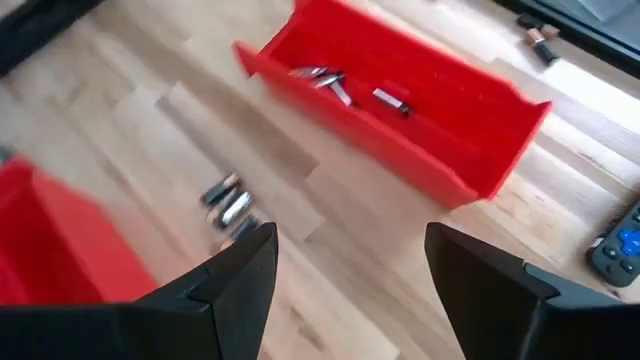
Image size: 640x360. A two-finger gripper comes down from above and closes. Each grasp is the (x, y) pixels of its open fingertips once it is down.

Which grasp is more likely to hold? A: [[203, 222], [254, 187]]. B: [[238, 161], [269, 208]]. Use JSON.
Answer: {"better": "A", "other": "misses"}

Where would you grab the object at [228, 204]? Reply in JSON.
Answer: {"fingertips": [[202, 184], [252, 221]]}

